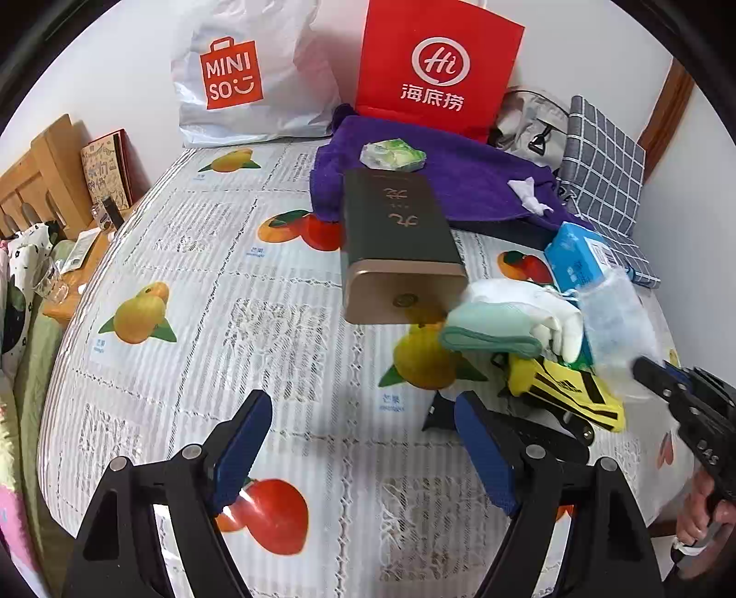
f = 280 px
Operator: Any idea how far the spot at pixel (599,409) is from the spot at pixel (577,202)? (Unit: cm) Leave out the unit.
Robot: 39.6
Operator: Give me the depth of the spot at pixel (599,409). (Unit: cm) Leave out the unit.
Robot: 14.0
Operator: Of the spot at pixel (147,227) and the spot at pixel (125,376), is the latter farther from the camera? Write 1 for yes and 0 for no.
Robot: 0
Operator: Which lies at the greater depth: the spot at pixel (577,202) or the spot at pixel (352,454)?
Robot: spot at pixel (577,202)
